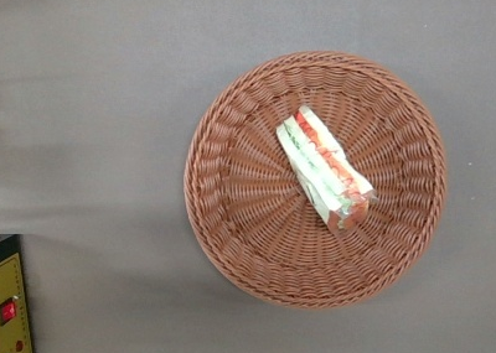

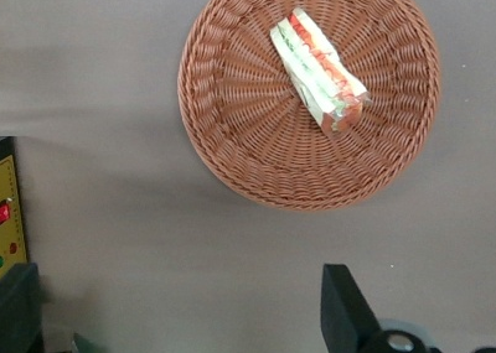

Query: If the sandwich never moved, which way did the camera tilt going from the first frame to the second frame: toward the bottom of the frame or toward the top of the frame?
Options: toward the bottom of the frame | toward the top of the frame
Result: toward the bottom of the frame
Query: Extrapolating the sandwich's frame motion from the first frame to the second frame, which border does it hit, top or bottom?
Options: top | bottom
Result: top
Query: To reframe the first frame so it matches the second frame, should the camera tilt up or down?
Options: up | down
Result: down
